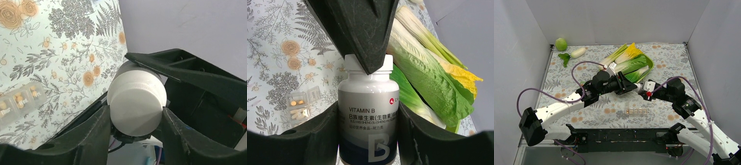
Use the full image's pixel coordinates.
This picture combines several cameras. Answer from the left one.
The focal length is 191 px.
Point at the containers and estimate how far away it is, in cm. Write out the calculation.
Position in the image: (15, 103)
Endpoints: (5, 93), (18, 119)
Span in the image = sqrt((18 - 5)^2 + (119 - 93)^2) = 29 px
True span ≈ 4.4 cm
Depth = focal length * true span / span in the image = 191 * 4.4 / 29 = 29.0 cm
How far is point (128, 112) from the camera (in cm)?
13.6
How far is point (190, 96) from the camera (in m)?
0.211
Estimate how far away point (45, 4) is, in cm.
36.1
